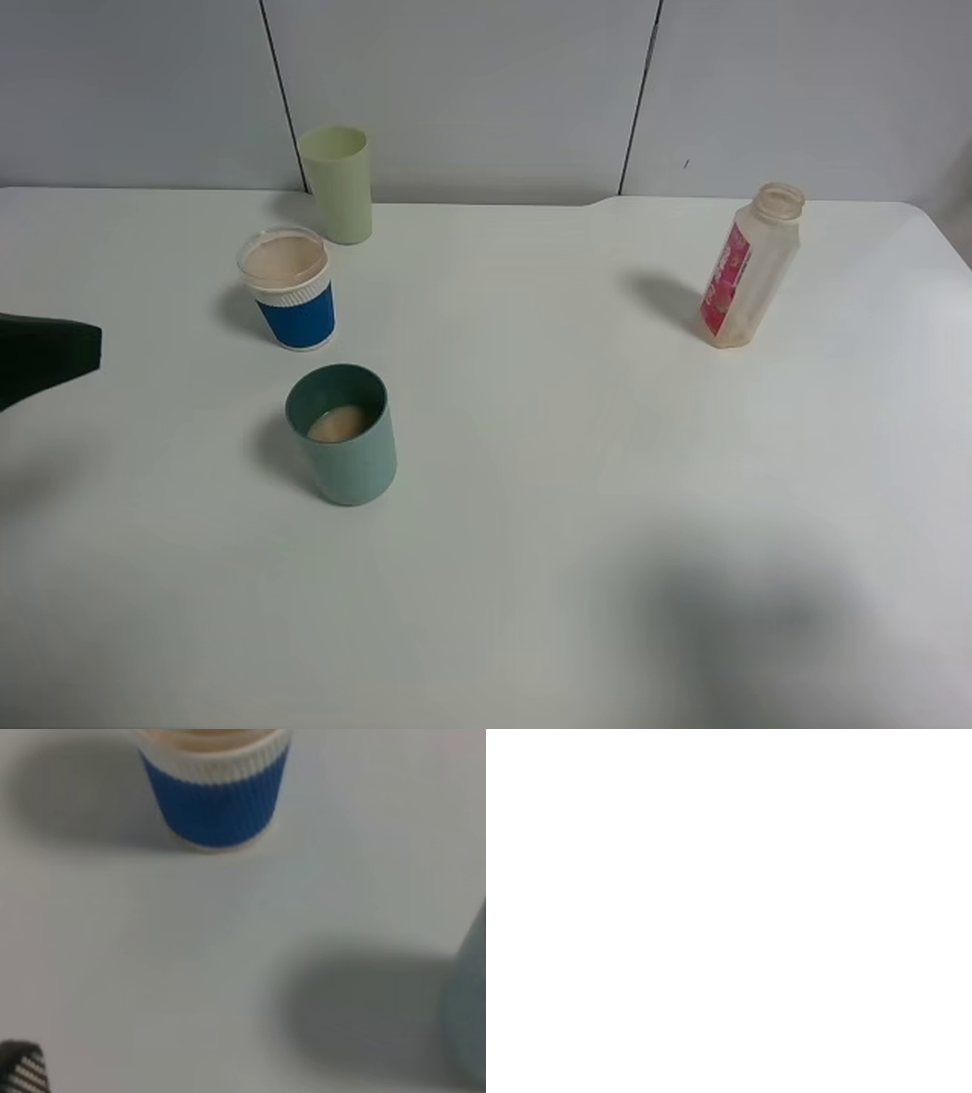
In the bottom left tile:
Operator: How far does pixel (x=284, y=993) lie from the point of view of this shot?
Robot: About 0.328 m
Operator: Find the depth of pixel (x=72, y=949).
Robot: About 0.338 m
Operator: Estimate how far pixel (x=219, y=1081) lies from pixel (x=108, y=987) in the physical scene.
Robot: About 0.060 m
